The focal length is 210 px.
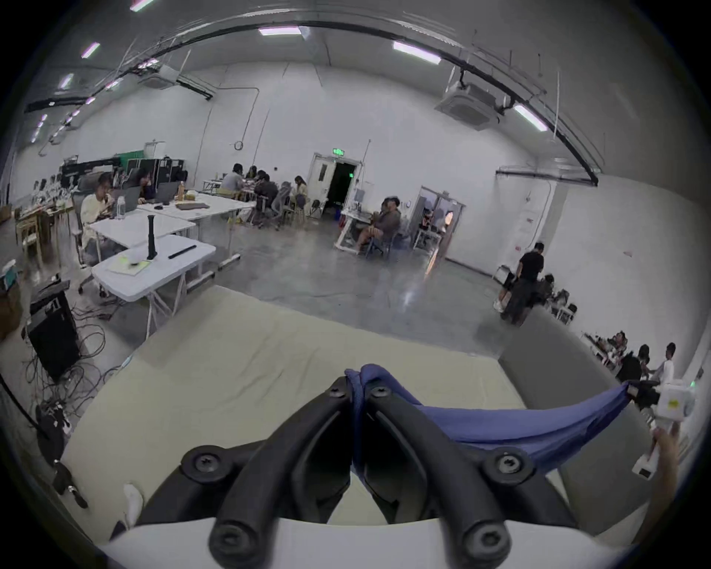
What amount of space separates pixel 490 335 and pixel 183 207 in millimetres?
4158

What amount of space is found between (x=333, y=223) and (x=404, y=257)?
8.531 ft

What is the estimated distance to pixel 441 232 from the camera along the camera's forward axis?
6.676 metres

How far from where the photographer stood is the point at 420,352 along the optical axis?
45.10 inches

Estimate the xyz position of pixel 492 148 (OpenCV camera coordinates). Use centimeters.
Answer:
(470.4, -469.3, 526.3)

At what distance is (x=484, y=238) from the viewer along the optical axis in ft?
21.763

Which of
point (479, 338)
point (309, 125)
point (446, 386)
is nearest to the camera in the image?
point (446, 386)

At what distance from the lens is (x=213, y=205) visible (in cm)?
179.5

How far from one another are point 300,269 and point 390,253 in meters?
2.910

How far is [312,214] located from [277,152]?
2.386 meters

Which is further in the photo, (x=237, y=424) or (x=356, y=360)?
(x=356, y=360)

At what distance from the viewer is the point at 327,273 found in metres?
2.981

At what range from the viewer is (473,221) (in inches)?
252.76

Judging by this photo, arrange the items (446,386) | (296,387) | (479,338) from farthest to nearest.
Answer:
(479,338), (446,386), (296,387)

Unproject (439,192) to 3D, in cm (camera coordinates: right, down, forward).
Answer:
(269.3, -300.5, 606.6)

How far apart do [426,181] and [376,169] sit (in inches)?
64.11

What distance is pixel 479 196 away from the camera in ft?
19.819

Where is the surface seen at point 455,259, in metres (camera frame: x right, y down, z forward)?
(3.584, -0.904, 7.026)

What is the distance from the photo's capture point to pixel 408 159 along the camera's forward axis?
223.11 inches

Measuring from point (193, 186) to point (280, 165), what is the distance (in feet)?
11.912

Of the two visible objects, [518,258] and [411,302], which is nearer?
[411,302]

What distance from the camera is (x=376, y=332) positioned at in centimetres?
206.7

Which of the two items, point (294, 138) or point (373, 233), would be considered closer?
point (373, 233)
